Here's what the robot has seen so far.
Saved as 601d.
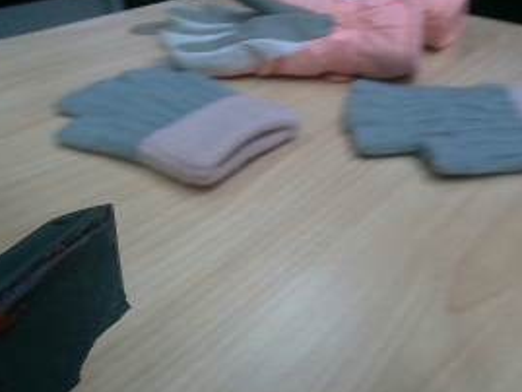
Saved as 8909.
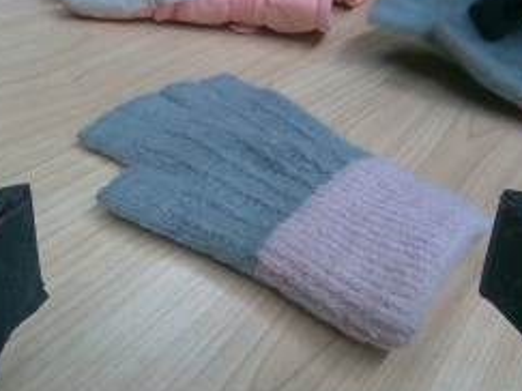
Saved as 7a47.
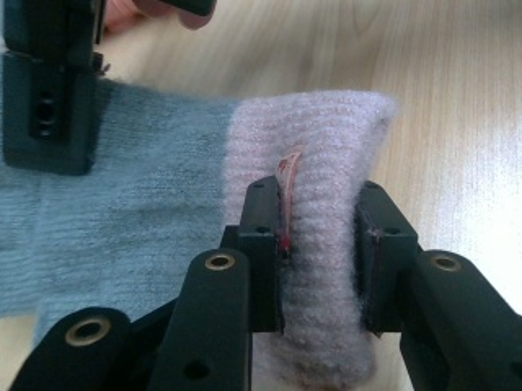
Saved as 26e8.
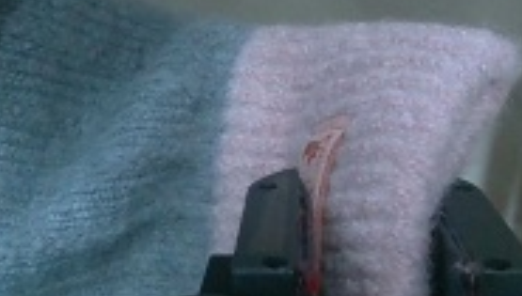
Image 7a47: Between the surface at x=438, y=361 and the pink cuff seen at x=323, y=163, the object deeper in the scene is the pink cuff seen at x=323, y=163.
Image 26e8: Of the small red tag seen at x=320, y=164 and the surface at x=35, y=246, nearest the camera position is the small red tag seen at x=320, y=164.
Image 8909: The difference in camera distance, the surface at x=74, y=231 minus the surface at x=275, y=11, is -13.5 cm.
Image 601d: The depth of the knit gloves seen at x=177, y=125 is 24.5 cm.
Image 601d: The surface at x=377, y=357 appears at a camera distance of 13.7 cm.
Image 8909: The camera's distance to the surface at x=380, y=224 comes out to 16.2 cm.
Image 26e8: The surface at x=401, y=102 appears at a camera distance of 10.4 cm.
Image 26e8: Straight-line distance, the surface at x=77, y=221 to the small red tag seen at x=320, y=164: 8.4 cm.
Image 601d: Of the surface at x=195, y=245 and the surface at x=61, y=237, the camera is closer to the surface at x=61, y=237.
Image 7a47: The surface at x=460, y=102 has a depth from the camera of 15.3 cm.
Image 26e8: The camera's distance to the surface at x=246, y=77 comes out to 14.4 cm.
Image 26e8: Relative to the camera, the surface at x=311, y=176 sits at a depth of 10.5 cm.
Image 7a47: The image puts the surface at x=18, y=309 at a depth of 13.4 cm.
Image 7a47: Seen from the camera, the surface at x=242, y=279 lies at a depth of 6.7 cm.
